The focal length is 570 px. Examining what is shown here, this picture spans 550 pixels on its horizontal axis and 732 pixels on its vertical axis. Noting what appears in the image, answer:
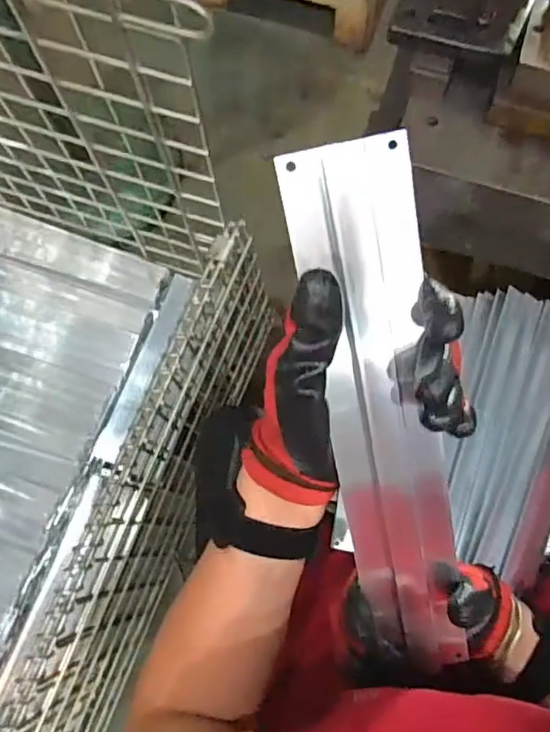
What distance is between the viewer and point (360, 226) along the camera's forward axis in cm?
27.6

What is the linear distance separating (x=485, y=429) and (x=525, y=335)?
118mm

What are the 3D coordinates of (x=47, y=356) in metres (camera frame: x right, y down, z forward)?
(-0.424, -0.012, 1.104)

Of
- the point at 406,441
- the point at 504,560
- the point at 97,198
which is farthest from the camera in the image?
the point at 97,198

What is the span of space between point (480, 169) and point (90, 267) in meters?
0.684

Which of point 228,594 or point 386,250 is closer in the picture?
point 386,250

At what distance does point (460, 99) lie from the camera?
55.5 cm

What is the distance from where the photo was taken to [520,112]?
1.772ft

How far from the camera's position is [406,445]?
311 millimetres

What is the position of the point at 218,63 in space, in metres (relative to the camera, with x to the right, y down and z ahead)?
(-0.132, -0.743, 1.479)

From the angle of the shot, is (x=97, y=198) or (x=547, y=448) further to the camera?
(x=97, y=198)

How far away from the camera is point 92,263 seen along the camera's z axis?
100.7 centimetres

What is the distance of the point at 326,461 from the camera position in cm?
31.5

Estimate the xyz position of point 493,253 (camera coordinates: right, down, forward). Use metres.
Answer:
(0.250, -0.124, 0.643)

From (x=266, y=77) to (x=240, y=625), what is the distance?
1.456 meters

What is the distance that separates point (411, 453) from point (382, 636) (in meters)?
0.132

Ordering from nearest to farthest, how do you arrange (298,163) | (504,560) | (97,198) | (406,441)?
(298,163)
(406,441)
(504,560)
(97,198)

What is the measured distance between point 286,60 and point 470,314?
43.68 inches

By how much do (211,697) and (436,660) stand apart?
0.491 feet

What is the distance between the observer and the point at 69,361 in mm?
1122

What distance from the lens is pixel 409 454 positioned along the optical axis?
31.2cm

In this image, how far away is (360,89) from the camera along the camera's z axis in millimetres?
1457

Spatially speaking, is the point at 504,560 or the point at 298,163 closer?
the point at 298,163
